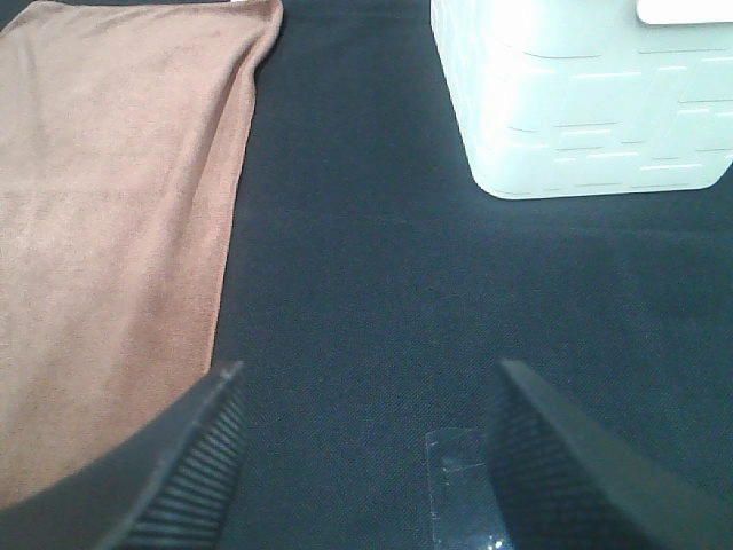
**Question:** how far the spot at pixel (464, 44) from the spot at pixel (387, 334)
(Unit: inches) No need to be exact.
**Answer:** 9 inches

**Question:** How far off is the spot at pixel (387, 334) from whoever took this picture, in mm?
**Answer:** 373 millimeters

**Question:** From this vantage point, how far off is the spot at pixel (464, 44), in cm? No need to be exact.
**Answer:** 43 centimeters

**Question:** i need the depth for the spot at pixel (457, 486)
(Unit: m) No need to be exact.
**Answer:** 0.32 meters

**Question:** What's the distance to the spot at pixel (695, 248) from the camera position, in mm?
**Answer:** 420 millimeters

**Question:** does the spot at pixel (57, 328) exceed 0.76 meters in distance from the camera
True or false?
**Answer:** false

